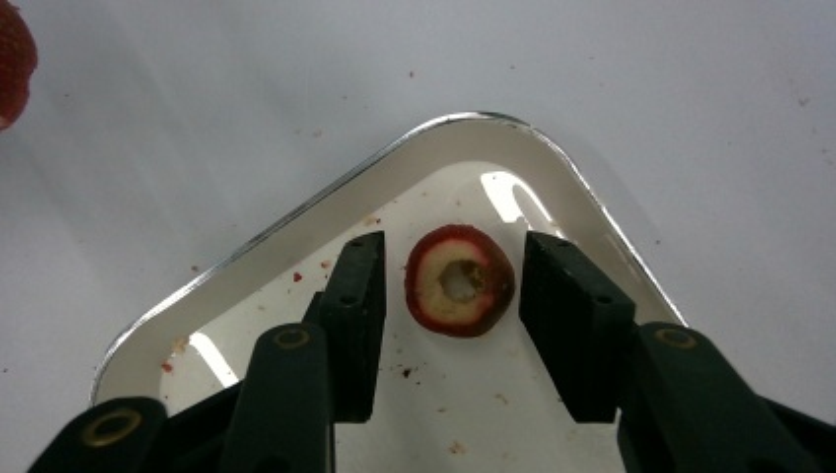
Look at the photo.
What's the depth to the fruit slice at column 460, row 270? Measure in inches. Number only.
4.2
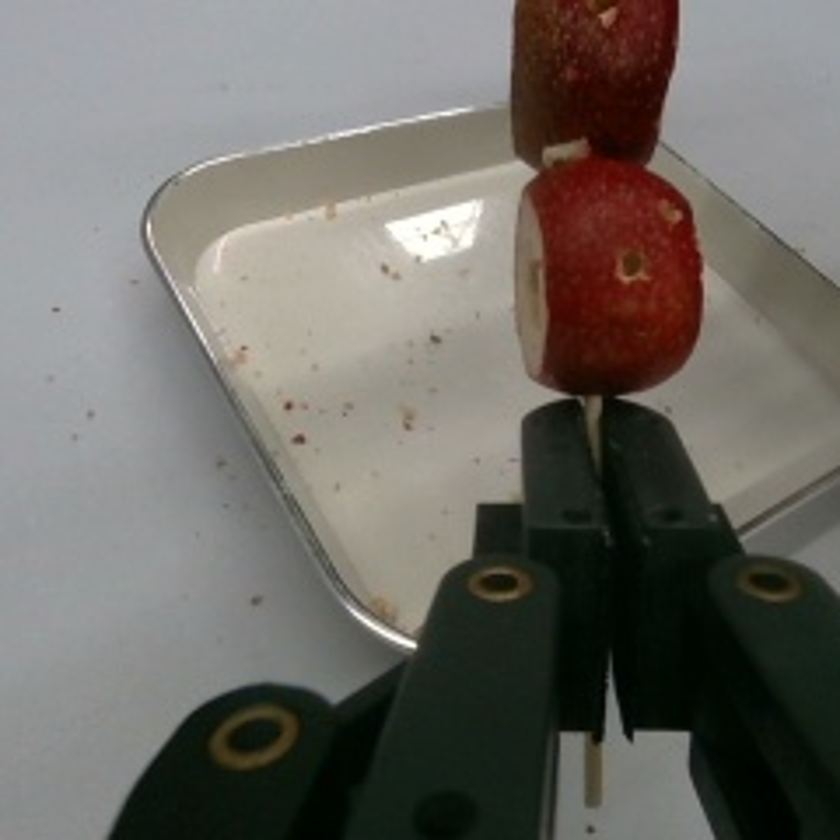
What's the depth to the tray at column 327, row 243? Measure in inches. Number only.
8.0
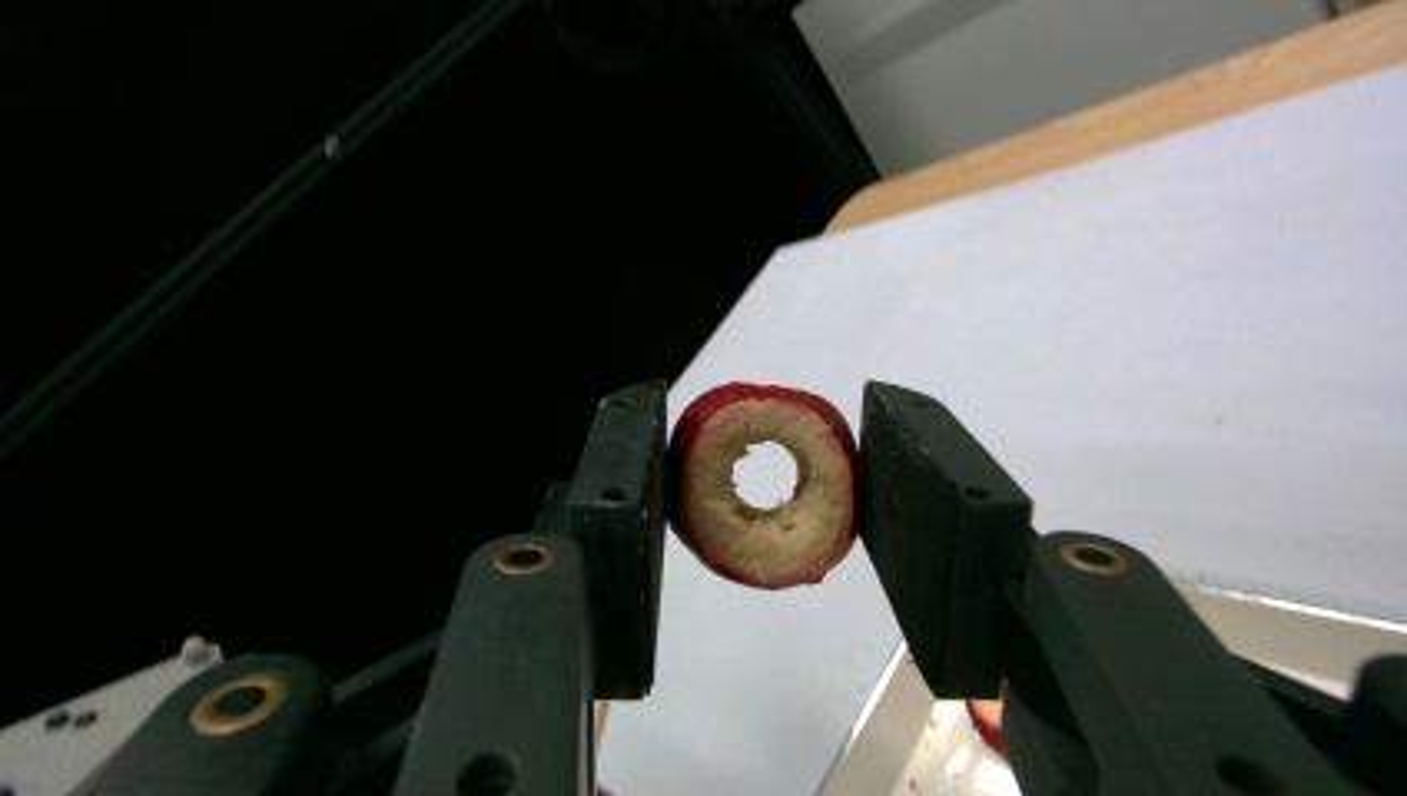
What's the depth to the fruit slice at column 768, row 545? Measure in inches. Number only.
3.4
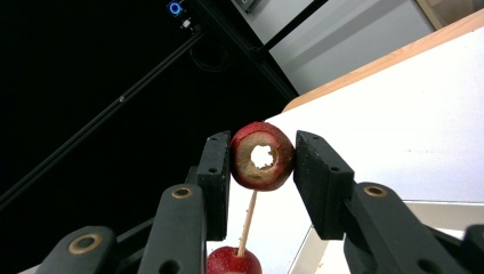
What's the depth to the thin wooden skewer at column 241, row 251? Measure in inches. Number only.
4.7
